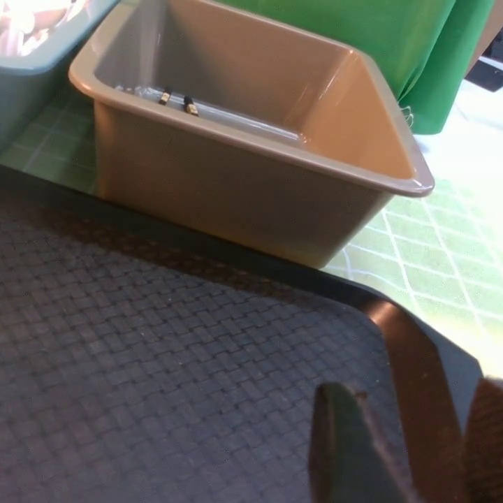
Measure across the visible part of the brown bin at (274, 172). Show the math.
Actual size ≈ 22.2 cm
Opposite edges: (70, 71), (431, 189)
Size in the image = √((431 - 70)² + (189 - 71)²) = 380 px
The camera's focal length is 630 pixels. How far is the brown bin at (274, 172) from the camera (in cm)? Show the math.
Distance from the camera = focal length × actual size / size in the image = 630 × 22.2 / 380 = 36.8 cm
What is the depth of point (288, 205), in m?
0.40
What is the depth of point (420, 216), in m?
0.57
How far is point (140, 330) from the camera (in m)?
0.34
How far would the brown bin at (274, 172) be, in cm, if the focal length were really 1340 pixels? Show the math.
Distance from the camera = focal length × actual size / size in the image = 1340 × 22.2 / 380 = 78.3 cm
